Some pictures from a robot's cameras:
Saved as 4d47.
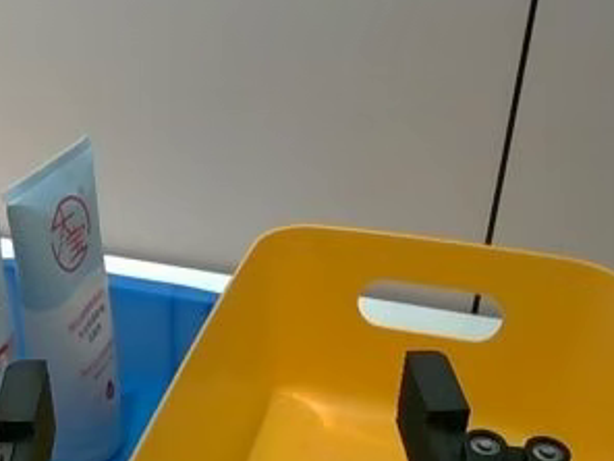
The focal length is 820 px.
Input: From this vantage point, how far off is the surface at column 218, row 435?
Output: 411 millimetres
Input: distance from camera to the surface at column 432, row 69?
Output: 553 millimetres
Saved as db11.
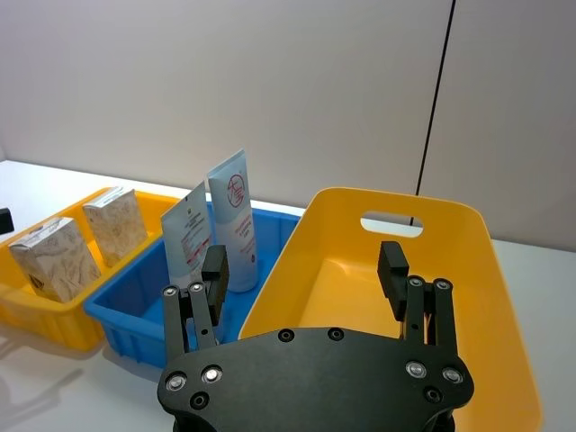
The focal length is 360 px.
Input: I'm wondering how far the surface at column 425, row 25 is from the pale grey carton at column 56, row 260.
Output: 522 millimetres
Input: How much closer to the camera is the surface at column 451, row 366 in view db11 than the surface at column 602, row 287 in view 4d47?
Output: 309 millimetres
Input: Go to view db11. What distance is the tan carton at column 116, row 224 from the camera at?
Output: 467 millimetres
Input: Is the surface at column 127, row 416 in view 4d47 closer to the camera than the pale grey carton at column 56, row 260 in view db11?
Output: No
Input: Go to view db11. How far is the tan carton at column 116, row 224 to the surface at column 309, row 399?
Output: 437 millimetres
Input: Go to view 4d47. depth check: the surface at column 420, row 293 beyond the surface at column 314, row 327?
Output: Yes
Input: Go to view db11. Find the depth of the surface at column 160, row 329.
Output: 321 millimetres
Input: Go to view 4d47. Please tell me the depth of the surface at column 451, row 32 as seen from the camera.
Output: 539 millimetres
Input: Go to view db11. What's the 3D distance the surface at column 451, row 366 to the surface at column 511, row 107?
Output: 477 millimetres
